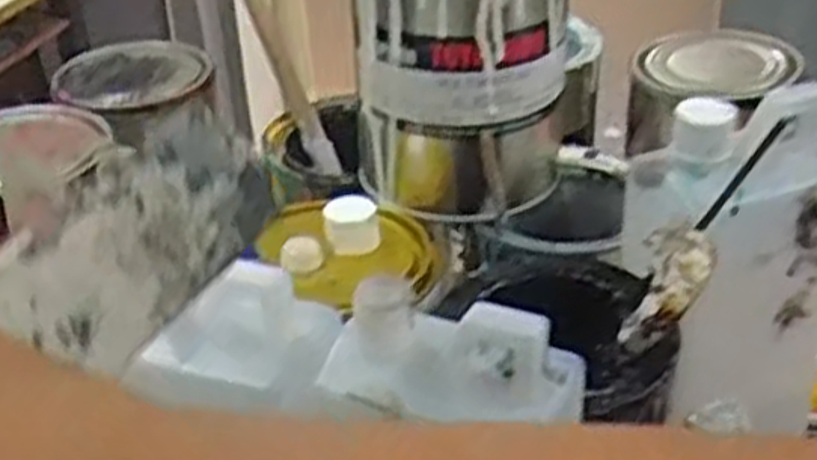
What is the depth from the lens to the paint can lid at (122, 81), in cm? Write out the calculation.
Edge pixels: (50, 88), (213, 63)
True size across the view ≈ 11.2 cm
Size in the image = sqrt((213 - 50)^2 + (88 - 63)^2) = 165 px
Focal length ≈ 1130 px
Distance from the camera = focal length * true size / size in the image = 1130 * 11.2 / 165 = 76.7 cm
